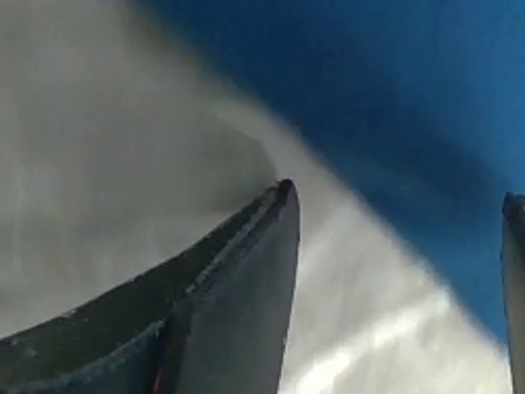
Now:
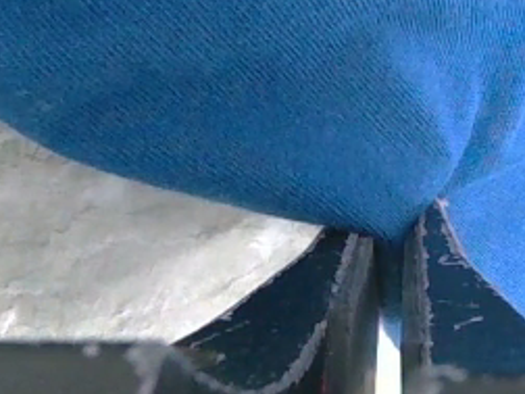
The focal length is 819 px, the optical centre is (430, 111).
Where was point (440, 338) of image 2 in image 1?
on the gripper
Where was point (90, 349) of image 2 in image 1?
on the gripper
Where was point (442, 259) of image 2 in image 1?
on the gripper
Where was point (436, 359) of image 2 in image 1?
on the gripper
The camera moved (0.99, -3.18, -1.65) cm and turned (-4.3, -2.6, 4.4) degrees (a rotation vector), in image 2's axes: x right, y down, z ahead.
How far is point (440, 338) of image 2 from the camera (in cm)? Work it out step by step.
In image 1: it moves with the camera, so can't triangulate
Depth by eye ≈ 8.1 cm
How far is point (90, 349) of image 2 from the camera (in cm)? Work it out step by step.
In image 1: it moves with the camera, so can't triangulate
Depth by eye ≈ 3.4 cm
